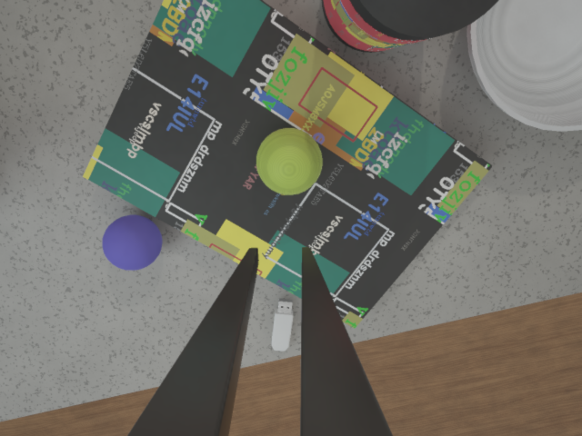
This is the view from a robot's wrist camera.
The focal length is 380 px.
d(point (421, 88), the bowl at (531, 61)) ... 74 millimetres
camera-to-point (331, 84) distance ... 249 millimetres
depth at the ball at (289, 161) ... 225 millimetres
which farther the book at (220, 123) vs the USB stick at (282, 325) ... the USB stick
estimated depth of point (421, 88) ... 272 millimetres
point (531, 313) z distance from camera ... 1210 millimetres
